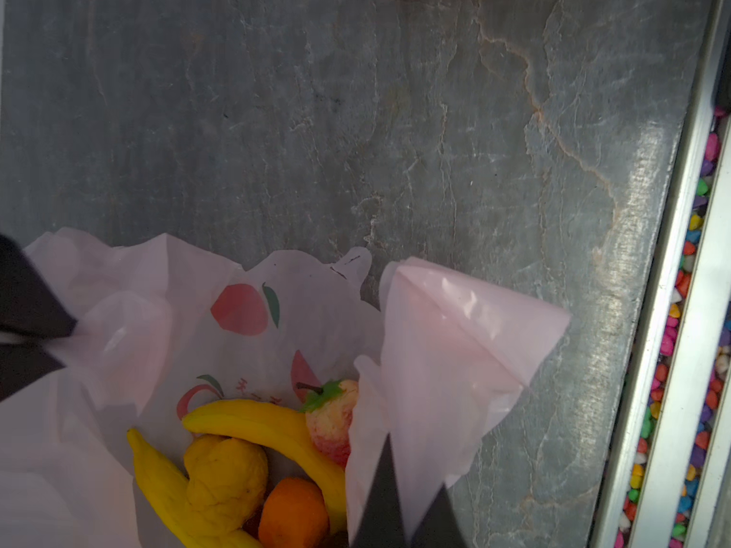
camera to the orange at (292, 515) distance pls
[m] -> approx. 0.269m
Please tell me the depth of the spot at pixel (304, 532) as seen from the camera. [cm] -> approx. 26.4cm
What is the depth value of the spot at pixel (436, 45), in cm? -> approx. 23.2cm
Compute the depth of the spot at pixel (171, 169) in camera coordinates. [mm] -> approx. 344mm
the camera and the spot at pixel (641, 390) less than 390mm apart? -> yes
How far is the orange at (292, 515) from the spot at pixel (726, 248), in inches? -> approx. 13.9in
